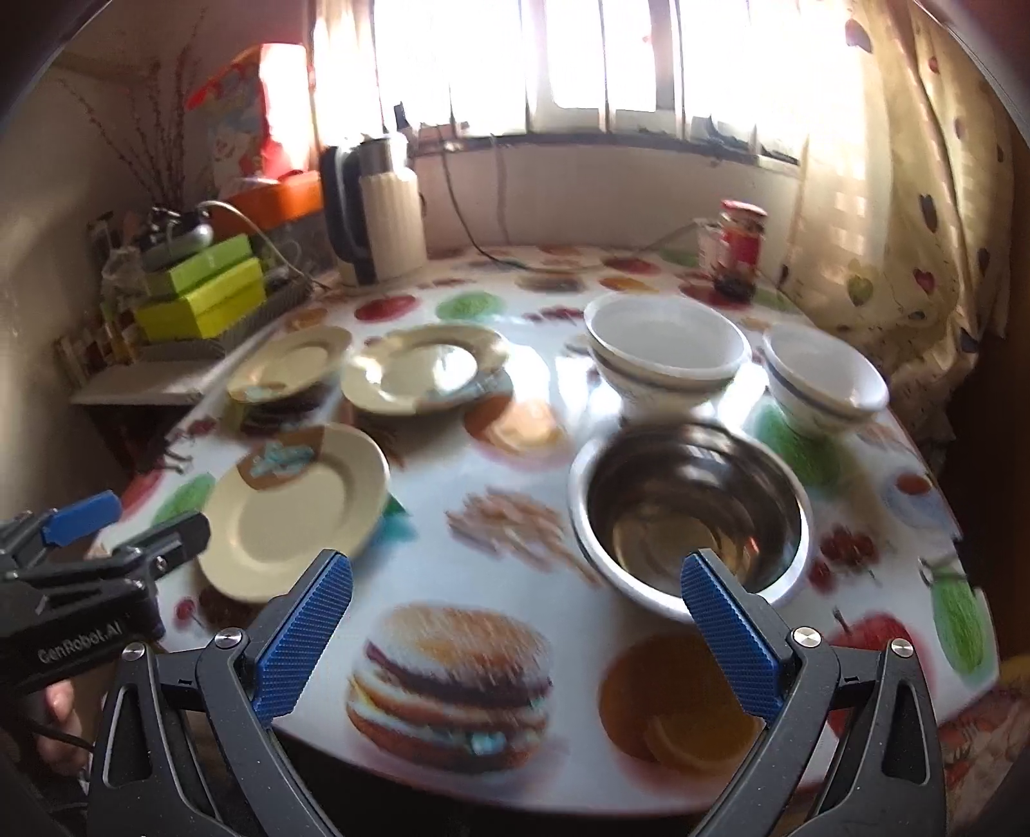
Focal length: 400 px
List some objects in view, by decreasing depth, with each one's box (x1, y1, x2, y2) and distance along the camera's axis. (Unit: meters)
orange box: [211, 171, 323, 241]; 0.491 m
electric kettle: [319, 134, 427, 290]; 0.443 m
yellow-green box: [135, 258, 266, 343]; 0.421 m
glass jar: [714, 200, 767, 302]; 0.394 m
beige plate: [227, 326, 351, 404]; 0.365 m
beige plate: [342, 324, 508, 416]; 0.336 m
white bowl: [585, 292, 751, 390]; 0.263 m
white bowl: [764, 324, 890, 437]; 0.253 m
beige plate: [199, 424, 388, 603]; 0.237 m
white bowl: [591, 350, 732, 421]; 0.227 m
stainless steel bowl: [569, 423, 811, 623]; 0.210 m

